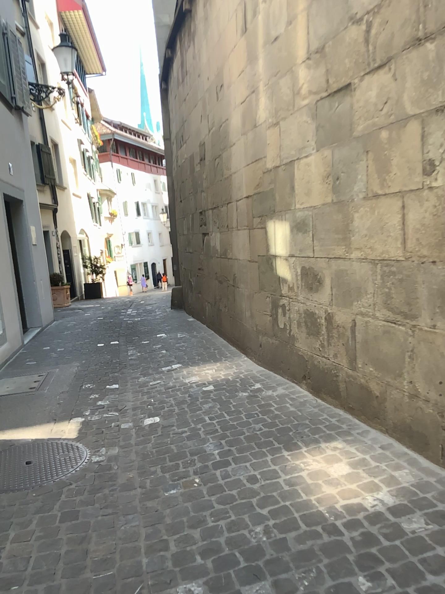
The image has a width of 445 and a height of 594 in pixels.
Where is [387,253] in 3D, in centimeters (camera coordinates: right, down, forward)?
(89, -23, 270)

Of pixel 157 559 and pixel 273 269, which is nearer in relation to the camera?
pixel 157 559

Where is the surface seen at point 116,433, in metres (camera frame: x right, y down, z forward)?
(-0.73, 0.94, 3.37)

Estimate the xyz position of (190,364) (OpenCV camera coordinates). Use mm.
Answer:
(-334, 690, 4949)

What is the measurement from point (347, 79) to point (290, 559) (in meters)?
2.53

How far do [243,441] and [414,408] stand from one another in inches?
40.0

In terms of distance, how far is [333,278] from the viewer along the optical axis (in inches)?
128

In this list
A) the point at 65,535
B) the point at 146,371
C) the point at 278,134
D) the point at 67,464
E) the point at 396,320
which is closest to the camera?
the point at 65,535

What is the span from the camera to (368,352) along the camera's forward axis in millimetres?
2957

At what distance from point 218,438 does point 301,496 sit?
2.83ft

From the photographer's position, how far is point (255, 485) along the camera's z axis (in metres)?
2.48

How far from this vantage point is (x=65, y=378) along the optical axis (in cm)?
486

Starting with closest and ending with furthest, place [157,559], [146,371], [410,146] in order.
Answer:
1. [157,559]
2. [410,146]
3. [146,371]

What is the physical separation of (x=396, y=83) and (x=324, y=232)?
1053mm

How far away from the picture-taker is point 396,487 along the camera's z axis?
2.31 metres

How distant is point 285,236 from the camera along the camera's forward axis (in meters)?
3.85

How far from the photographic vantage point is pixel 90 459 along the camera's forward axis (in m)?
3.00

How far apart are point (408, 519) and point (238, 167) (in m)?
3.49

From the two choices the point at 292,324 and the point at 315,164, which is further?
the point at 292,324

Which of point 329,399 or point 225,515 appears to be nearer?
point 225,515

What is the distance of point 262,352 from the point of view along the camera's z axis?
14.8 feet

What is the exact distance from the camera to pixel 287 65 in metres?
3.60

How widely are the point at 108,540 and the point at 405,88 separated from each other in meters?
2.53
